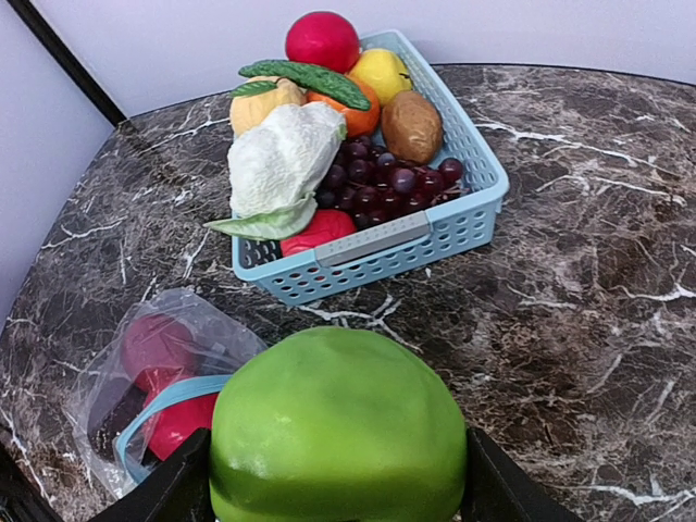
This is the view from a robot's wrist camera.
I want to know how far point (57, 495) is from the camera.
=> It's about 30.4 cm away.
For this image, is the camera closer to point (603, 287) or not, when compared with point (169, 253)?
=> Yes
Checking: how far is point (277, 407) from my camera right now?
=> About 7.6 cm.
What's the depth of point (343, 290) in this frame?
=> Maybe 32.9 cm.
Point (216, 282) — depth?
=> 38.2 cm, roughly.
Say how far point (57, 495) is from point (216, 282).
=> Around 35.2 cm, point to point.
